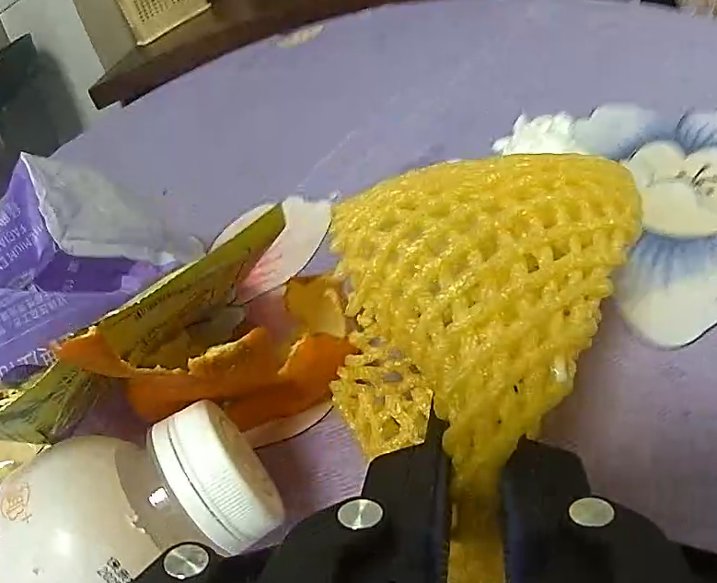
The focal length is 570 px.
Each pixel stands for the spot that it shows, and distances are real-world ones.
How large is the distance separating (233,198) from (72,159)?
0.266m

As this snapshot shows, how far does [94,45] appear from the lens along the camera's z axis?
75.2 cm

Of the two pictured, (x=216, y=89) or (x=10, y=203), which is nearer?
(x=10, y=203)

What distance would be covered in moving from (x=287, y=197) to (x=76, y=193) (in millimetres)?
122

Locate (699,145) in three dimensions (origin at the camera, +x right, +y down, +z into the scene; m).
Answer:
(0.145, -0.063, 0.206)

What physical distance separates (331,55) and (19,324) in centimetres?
33.8

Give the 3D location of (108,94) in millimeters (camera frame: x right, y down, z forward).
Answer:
(-382, -277, 743)

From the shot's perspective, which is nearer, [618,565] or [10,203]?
[618,565]

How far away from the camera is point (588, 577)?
65mm

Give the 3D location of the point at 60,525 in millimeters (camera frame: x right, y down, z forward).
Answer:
(-74, 55, 113)

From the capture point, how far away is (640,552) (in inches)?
2.50

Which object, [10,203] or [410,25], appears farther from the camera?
[410,25]

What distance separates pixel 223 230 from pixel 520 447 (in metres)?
0.220

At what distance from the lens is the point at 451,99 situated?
30.1cm

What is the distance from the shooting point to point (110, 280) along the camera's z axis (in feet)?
0.561

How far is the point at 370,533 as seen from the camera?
7.6 cm

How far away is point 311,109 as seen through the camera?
0.353 meters

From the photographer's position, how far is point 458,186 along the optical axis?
0.405 ft

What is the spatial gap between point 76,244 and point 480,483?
0.455ft

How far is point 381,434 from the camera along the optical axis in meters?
0.115

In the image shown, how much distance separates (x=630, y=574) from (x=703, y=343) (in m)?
0.113

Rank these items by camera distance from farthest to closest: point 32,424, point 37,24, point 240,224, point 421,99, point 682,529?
point 37,24, point 421,99, point 240,224, point 32,424, point 682,529

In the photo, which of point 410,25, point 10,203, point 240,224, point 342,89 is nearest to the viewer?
point 10,203
